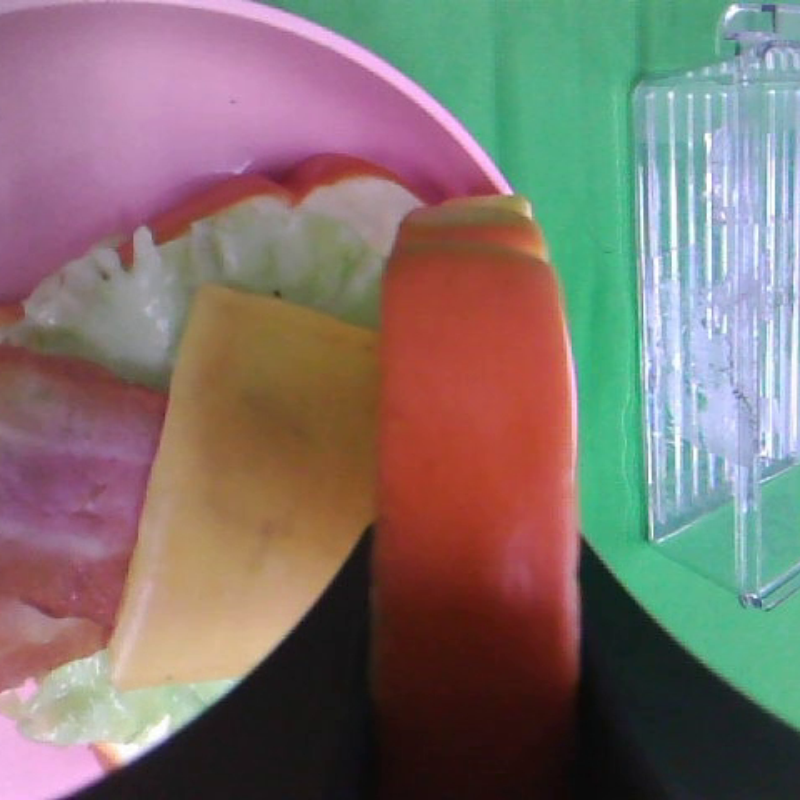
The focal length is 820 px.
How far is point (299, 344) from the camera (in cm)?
16.8
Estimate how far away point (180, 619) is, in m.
0.164
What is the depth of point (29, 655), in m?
0.149
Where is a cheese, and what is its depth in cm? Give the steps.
Pixel: (259, 507)
Endpoints: (219, 678), (304, 309)
Size in pixels = √((304 - 219)² + (678 - 309)²) = 379 px
Actual size ≈ 7.8 cm
Distance = focal length · actual size / size in pixels = 820 · 7.8 / 379 = 16.9 cm
